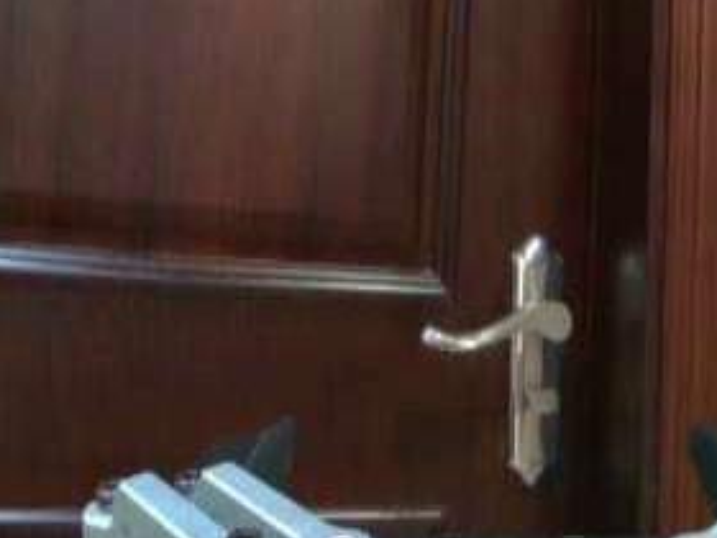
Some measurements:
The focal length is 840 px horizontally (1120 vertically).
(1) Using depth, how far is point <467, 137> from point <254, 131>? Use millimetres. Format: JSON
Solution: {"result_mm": 169}
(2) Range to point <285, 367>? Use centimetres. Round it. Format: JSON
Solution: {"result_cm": 66}
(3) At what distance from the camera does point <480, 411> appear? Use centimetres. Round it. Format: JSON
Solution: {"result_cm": 67}
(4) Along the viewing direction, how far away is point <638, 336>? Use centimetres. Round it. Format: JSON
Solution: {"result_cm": 61}
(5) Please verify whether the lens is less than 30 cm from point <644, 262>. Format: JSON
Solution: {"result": false}
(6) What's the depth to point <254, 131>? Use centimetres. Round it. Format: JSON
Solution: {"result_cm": 65}
